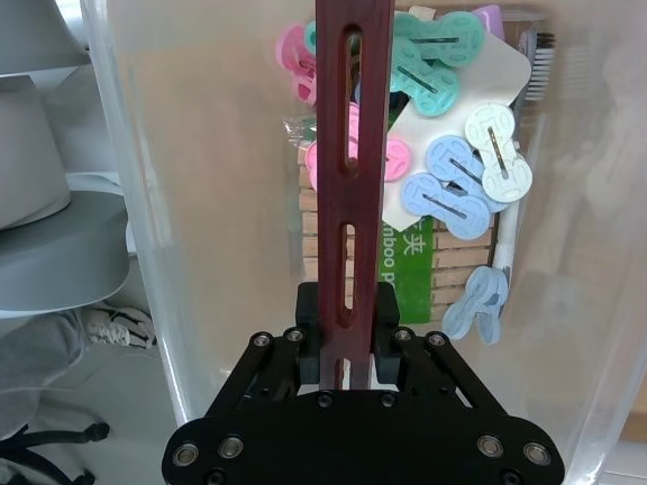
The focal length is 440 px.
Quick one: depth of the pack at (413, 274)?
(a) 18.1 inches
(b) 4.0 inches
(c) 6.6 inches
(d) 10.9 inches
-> d
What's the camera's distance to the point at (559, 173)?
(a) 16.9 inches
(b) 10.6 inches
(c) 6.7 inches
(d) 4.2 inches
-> b
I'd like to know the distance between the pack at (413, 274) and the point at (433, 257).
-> 0.6 inches
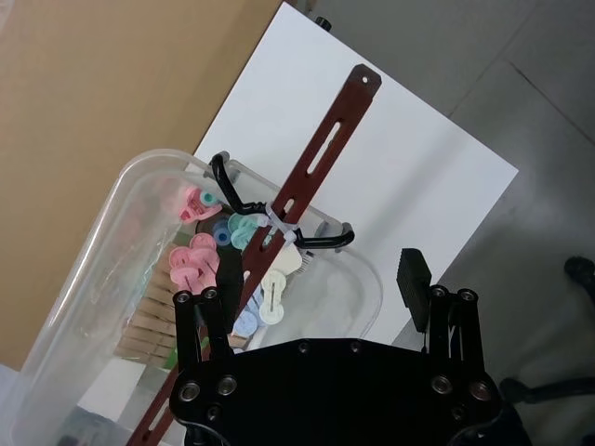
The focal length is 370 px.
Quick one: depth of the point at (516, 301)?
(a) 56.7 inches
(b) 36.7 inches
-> a
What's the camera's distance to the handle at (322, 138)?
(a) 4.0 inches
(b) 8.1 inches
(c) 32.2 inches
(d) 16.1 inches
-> b
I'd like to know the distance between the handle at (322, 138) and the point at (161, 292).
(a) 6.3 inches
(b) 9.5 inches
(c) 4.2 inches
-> b
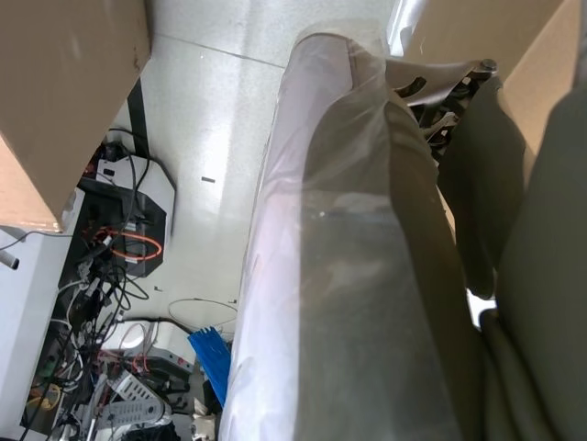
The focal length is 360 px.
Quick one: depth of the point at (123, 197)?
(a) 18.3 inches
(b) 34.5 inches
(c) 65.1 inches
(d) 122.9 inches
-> b
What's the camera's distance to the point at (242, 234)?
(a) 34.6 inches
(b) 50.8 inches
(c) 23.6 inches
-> b
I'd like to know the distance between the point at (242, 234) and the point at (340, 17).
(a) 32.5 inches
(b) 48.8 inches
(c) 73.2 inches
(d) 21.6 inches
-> a
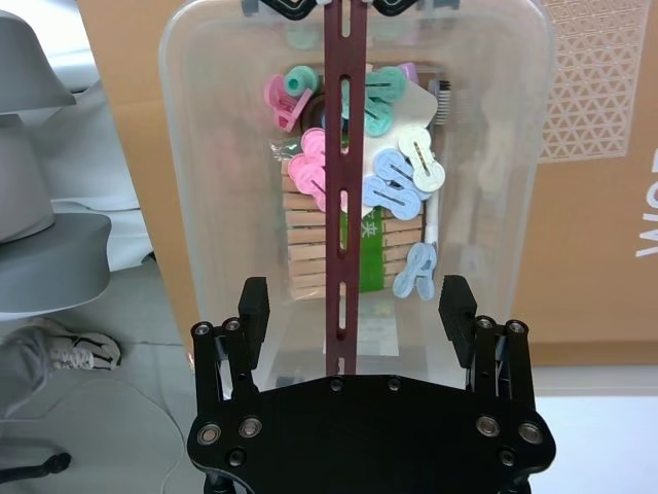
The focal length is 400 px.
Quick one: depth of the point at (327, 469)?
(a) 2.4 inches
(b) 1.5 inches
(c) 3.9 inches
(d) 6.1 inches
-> c
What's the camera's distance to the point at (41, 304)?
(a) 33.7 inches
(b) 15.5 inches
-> b
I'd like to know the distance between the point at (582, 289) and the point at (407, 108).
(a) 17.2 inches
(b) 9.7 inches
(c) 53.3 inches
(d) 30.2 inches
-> b
